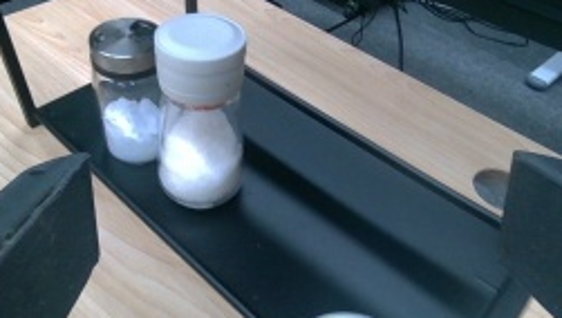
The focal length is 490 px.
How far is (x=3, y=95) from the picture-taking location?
0.45 meters

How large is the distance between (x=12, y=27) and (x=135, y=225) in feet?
1.08

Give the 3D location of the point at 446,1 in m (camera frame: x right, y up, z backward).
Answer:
(0.106, 0.101, -0.315)

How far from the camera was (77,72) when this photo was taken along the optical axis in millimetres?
488

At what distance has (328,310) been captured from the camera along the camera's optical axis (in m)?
0.32

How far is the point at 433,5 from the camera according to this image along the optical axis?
2.08 meters

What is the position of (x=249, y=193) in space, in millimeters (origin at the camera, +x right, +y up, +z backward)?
(-25, -27, -383)

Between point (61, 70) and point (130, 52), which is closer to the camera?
point (130, 52)

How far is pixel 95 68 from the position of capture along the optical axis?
1.095 ft

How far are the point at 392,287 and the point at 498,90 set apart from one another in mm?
1576

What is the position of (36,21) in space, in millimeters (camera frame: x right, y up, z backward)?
(-287, 162, -547)

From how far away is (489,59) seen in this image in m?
1.87

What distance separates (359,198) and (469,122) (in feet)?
0.57

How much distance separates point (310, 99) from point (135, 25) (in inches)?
8.05

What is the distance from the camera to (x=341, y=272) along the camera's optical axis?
34.3 cm

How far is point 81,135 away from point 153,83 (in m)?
0.11

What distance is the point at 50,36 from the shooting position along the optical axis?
1.733 ft

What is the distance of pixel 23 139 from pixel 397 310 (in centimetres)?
33.6

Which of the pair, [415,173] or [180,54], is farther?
[415,173]

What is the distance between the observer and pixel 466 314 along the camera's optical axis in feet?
1.08

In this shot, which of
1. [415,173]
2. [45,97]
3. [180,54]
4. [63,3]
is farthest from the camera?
[63,3]

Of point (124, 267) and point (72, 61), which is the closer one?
point (124, 267)

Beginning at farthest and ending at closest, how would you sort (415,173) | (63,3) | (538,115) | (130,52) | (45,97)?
(538,115) → (63,3) → (45,97) → (415,173) → (130,52)
